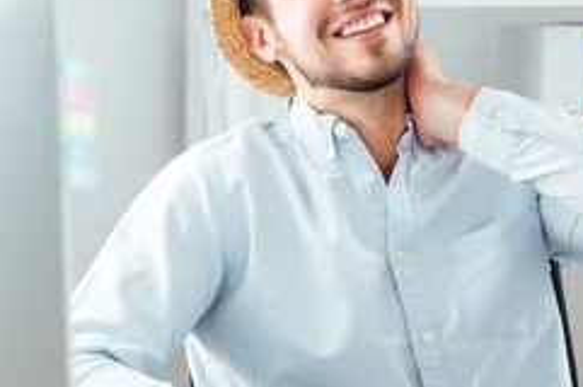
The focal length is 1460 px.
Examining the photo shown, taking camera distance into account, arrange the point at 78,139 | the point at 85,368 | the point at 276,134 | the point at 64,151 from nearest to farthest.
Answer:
the point at 64,151
the point at 85,368
the point at 276,134
the point at 78,139

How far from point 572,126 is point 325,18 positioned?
1.08 feet

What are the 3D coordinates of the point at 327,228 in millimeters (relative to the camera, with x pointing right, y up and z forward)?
(43, -43, 1773)

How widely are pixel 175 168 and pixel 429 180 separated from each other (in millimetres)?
314

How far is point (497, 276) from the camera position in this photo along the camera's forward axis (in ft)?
5.86

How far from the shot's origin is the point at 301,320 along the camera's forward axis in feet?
5.72

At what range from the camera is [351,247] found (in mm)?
1758

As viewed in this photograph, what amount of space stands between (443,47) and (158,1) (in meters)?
0.53

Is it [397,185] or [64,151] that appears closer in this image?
[64,151]

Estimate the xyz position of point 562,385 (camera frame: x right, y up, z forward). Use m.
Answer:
(0.33, -0.23, 1.79)

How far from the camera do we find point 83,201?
2533mm

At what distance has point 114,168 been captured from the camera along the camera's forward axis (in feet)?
8.43

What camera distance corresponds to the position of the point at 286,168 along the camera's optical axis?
1.82m

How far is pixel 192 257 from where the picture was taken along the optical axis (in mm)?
1734

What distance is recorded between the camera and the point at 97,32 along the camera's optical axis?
2490 millimetres

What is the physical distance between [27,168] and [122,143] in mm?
1712

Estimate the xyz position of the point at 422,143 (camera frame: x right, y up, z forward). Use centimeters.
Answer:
(16, 6, 182)

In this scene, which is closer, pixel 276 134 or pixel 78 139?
pixel 276 134

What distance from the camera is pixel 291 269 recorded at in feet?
5.77

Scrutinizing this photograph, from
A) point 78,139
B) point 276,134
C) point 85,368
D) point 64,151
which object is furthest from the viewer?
point 78,139

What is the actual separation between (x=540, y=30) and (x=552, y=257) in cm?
69

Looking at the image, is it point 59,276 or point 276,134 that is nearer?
point 59,276

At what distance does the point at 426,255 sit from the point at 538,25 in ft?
2.73
